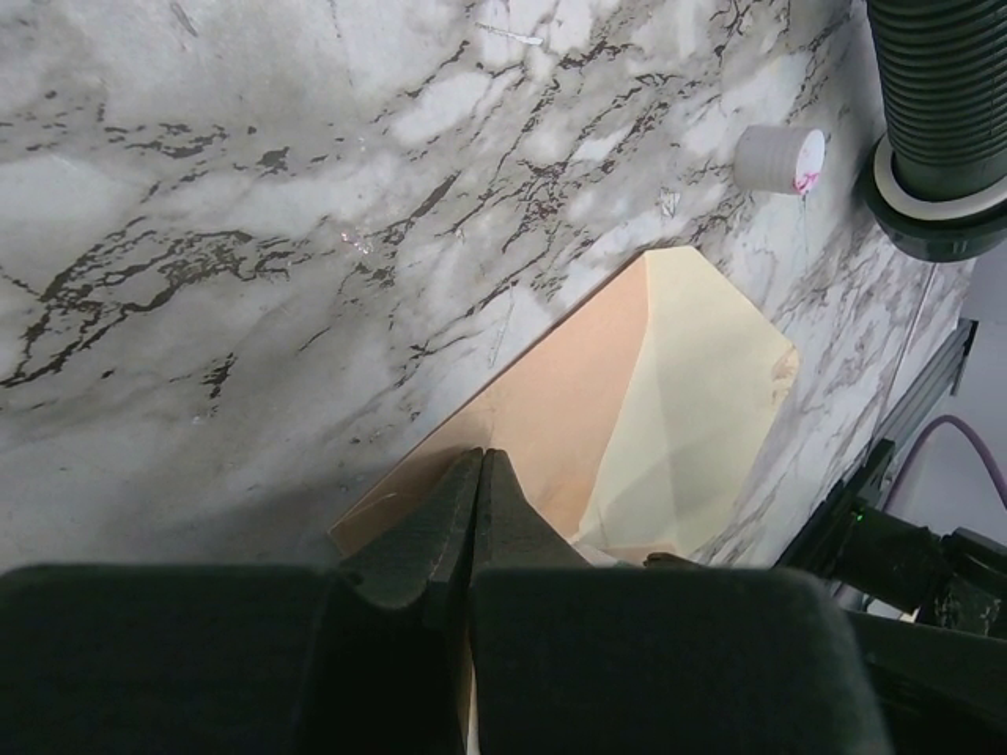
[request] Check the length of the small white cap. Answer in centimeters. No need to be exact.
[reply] 3 centimeters, roughly.
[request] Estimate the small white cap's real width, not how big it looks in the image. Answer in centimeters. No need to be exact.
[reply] Best guess: 2 centimeters.
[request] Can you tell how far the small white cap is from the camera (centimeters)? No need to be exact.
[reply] Estimated at 19 centimeters.
